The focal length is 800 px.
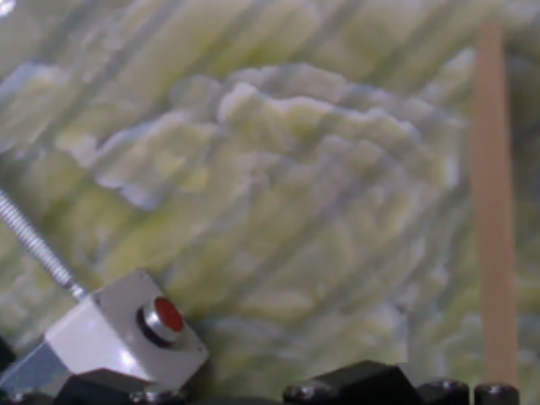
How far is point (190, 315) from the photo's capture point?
51.3 centimetres

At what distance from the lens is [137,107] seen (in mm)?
498

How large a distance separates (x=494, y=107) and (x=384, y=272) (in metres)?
0.12

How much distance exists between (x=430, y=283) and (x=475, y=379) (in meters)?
0.06

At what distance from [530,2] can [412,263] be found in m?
0.16

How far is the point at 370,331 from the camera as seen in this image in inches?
19.03

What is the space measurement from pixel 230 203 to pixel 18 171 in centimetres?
14.7

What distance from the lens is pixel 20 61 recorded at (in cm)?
51.2

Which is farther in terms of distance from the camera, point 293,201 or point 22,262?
point 22,262

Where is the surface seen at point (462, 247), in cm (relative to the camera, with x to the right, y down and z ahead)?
(10.9, 2.5, 46.1)

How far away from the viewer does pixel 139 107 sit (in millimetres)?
498

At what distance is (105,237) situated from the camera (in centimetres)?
51.9

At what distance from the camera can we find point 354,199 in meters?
0.47

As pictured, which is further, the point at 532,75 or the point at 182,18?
the point at 182,18

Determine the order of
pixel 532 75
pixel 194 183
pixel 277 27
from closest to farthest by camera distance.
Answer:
pixel 532 75, pixel 277 27, pixel 194 183

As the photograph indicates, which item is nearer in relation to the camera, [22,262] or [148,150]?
[148,150]

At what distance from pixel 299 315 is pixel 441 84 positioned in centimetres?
16.2

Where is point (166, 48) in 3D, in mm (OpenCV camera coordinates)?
(-64, -94, 486)

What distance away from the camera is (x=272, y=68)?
47.2 centimetres

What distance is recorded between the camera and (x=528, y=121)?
44.0 centimetres

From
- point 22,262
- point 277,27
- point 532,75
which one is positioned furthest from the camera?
point 22,262

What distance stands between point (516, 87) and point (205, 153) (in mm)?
185

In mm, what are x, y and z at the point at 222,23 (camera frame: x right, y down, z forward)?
(-28, -107, 474)
